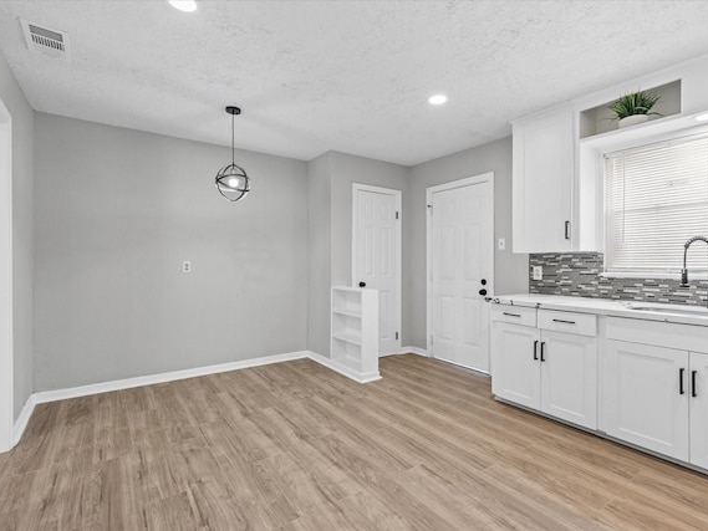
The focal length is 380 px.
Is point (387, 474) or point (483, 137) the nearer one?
point (387, 474)

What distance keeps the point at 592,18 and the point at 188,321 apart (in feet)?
14.1

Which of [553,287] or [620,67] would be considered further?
[553,287]

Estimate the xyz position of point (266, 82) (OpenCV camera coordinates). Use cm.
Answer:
(-66, -139, 289)

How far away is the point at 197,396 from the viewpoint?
3.62m

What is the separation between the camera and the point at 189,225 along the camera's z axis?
13.8 feet

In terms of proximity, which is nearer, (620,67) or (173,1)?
(173,1)

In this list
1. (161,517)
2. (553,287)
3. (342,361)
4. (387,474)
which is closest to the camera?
(161,517)

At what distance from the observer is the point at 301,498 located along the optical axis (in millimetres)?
2069

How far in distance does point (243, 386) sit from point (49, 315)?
1856mm

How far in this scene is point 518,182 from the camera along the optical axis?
3514mm

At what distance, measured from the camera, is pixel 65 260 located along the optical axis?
11.8ft

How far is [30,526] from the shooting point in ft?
6.19

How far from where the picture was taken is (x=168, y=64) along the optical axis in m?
2.64

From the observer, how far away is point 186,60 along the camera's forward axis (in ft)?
8.51

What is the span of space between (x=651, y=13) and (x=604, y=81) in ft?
2.60

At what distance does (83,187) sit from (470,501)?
4133 mm

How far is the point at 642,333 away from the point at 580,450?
2.87ft

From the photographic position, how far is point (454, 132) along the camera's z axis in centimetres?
388

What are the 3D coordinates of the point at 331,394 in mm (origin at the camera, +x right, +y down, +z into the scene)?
(-210, 1239, 3628)

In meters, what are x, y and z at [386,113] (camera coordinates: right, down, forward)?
(0.30, -1.39, 3.45)

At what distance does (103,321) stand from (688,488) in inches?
184

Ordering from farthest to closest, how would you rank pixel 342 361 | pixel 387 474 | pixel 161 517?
1. pixel 342 361
2. pixel 387 474
3. pixel 161 517
